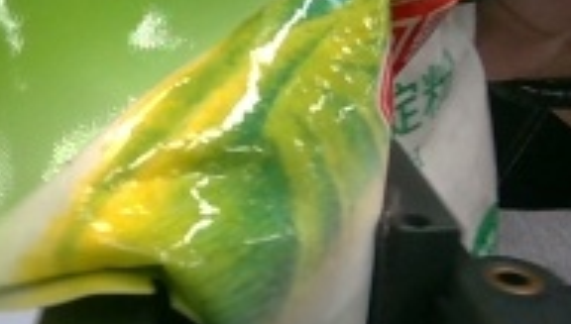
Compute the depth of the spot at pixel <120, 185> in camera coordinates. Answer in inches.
Roughly 2.7 in.
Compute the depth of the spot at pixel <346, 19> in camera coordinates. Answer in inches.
Roughly 3.2 in.
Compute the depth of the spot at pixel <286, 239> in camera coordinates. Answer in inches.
Roughly 2.8 in.
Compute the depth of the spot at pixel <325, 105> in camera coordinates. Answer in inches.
Roughly 3.0 in.
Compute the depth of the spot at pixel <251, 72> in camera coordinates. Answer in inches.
Roughly 2.9 in.
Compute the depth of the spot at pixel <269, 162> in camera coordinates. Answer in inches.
Roughly 2.8 in.
